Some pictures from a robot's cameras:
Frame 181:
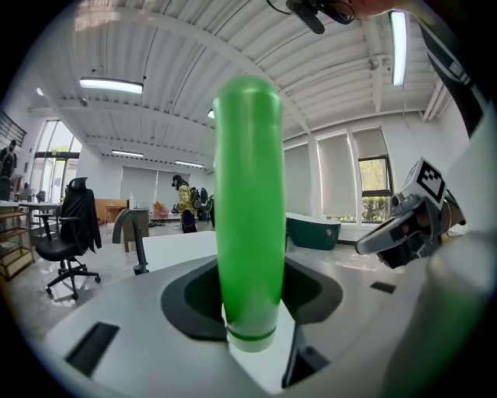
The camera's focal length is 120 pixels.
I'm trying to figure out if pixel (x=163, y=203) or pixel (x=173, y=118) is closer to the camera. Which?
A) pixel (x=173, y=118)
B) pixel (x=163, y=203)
A
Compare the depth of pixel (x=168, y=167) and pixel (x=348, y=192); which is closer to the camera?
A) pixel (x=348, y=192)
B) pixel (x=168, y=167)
A
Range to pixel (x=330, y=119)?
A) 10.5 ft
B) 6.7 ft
B
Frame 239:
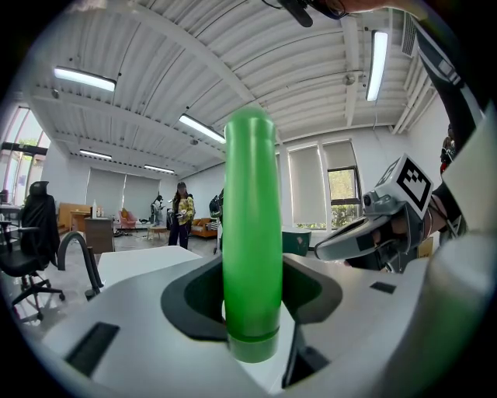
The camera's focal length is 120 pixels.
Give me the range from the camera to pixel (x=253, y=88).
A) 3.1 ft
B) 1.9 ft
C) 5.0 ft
C
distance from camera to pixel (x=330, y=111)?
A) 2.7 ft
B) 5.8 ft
B
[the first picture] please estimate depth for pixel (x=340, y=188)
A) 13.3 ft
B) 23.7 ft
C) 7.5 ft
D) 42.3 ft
C
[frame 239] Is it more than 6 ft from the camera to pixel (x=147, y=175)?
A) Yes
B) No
A
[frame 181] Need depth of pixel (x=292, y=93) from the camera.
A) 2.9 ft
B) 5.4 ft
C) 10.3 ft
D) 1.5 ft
B
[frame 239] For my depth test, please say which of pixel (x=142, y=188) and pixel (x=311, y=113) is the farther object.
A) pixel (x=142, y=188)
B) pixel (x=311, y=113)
A
